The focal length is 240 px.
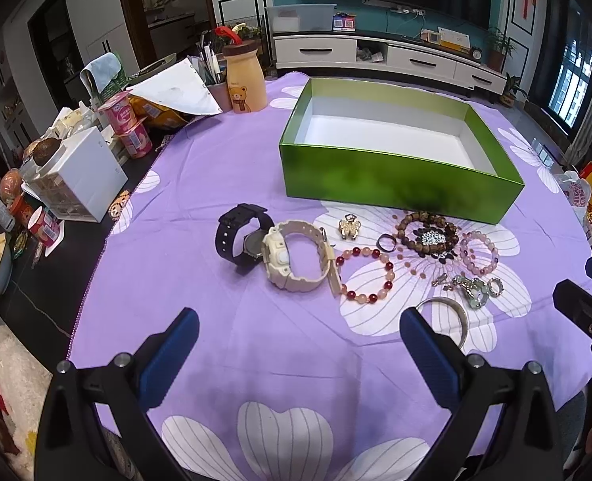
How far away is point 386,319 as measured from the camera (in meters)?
0.191

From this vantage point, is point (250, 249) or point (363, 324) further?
point (250, 249)

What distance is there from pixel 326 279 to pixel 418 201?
13.3 cm

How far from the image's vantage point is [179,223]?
26.6cm

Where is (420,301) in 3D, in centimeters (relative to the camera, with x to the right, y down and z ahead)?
(11.3, 5.5, 19.7)

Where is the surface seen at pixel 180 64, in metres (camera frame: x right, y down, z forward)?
(-0.246, -0.373, 0.373)

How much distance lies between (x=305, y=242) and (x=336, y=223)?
0.040 meters

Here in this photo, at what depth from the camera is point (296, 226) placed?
0.231 meters

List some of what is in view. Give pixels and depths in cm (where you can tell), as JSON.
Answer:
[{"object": "bear bottle", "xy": [244, 80], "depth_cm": 35.5}, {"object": "pink bead bracelet", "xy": [478, 251]}, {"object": "open green box", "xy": [393, 182], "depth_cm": 22.5}, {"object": "black watch", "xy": [239, 237]}, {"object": "white box", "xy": [75, 182]}, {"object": "silver bangle", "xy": [449, 314]}]

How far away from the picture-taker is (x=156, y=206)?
0.286 m

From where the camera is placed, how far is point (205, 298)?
0.213 meters

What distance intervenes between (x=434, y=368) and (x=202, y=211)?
10.72 inches

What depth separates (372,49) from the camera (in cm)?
137.3

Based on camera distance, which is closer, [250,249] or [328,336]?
[328,336]

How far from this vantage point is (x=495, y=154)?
0.226m

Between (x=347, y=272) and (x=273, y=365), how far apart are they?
0.348ft

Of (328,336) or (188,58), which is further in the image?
(188,58)

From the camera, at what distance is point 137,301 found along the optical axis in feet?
0.699
